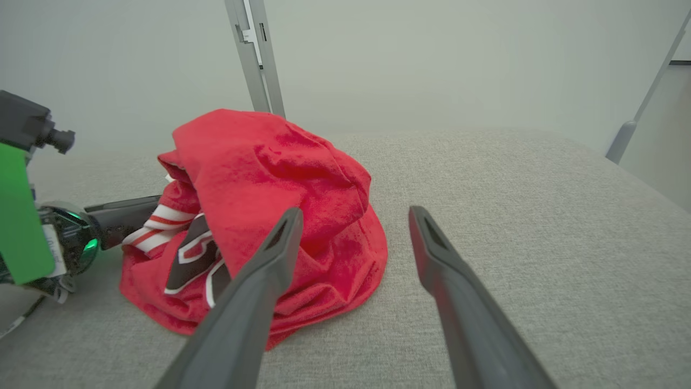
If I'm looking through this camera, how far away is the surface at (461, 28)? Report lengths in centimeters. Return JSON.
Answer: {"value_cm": 58.5}
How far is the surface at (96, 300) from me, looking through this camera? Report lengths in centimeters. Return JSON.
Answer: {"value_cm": 18.5}
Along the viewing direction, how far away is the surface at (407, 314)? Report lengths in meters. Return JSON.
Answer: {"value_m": 0.169}
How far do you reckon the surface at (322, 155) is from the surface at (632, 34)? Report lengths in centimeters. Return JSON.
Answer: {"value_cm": 87.7}
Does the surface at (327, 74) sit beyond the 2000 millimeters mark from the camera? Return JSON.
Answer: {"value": false}
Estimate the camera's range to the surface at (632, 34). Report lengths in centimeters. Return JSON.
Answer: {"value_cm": 57.9}
